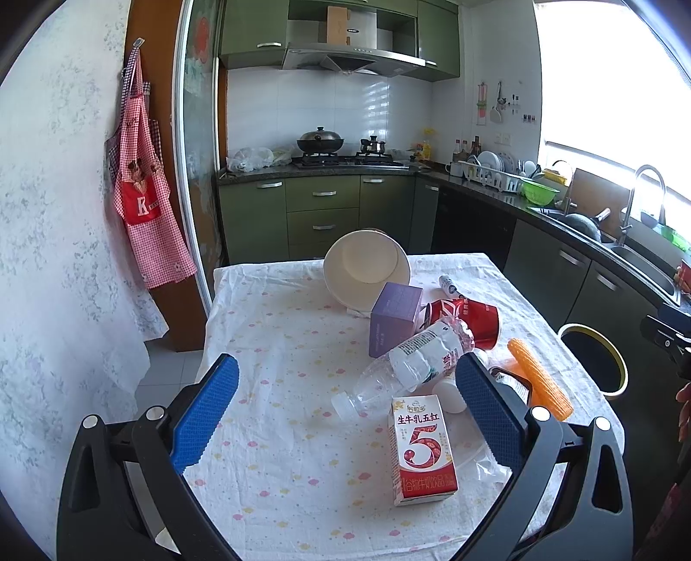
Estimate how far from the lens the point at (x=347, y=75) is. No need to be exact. 1592 millimeters.
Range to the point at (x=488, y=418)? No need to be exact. 74 millimeters.
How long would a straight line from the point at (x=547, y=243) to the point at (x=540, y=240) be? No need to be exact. 34 millimeters.
